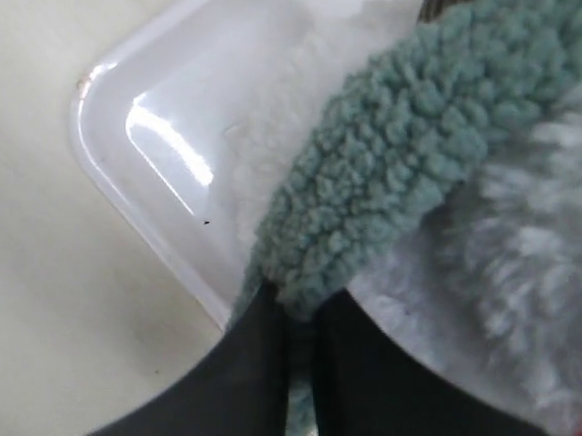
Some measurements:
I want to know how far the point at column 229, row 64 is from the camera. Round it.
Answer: The camera is 20 cm from the point at column 229, row 64.
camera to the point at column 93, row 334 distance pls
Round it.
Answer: Looks like 19 cm.
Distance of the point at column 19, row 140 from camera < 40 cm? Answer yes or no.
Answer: yes
